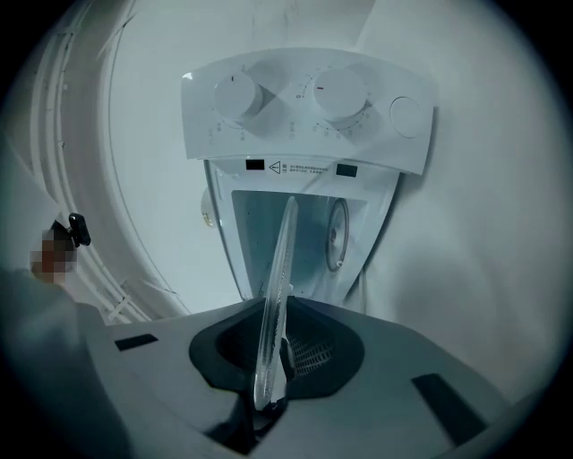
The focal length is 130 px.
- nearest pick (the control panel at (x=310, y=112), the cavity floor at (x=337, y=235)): the control panel
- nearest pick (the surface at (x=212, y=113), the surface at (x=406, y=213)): the surface at (x=212, y=113)
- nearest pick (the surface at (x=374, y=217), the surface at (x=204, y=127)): the surface at (x=204, y=127)
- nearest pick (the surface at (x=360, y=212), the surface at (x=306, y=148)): the surface at (x=306, y=148)
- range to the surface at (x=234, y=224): 0.20 m
